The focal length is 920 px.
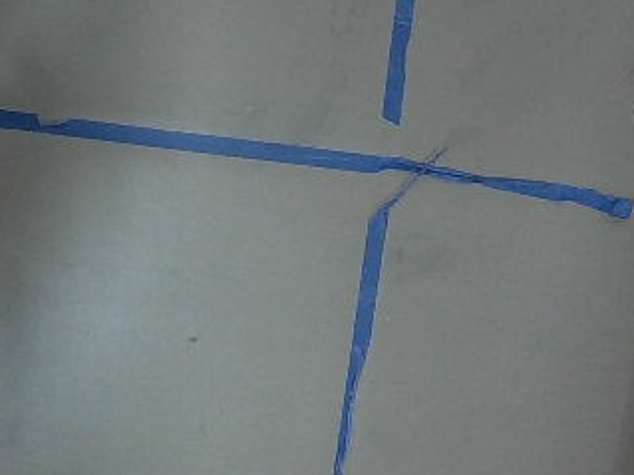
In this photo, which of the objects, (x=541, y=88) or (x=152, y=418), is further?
(x=152, y=418)

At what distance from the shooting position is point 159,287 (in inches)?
20.04

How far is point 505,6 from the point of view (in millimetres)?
479

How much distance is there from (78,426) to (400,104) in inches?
9.95

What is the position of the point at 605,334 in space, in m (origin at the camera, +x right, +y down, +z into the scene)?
(0.158, 0.053, 0.506)

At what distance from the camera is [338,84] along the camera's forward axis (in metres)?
0.488

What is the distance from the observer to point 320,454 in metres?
0.521

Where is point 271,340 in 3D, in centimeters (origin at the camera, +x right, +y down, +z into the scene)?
(-2.5, 5.7, 51.2)

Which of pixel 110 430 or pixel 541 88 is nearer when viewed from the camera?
pixel 541 88

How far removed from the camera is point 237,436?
0.521 m

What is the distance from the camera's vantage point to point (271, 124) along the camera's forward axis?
49.3 cm

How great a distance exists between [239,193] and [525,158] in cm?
15.5

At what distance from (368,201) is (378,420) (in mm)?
123

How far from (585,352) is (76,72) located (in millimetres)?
315

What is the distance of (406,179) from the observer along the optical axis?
0.496 metres

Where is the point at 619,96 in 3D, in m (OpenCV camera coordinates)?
(0.160, -0.075, 0.485)

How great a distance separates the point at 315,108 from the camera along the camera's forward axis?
49.1cm

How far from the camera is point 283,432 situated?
520mm

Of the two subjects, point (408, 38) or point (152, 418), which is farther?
point (152, 418)

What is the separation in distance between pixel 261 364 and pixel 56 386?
0.377 feet

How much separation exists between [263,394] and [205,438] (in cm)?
4.1
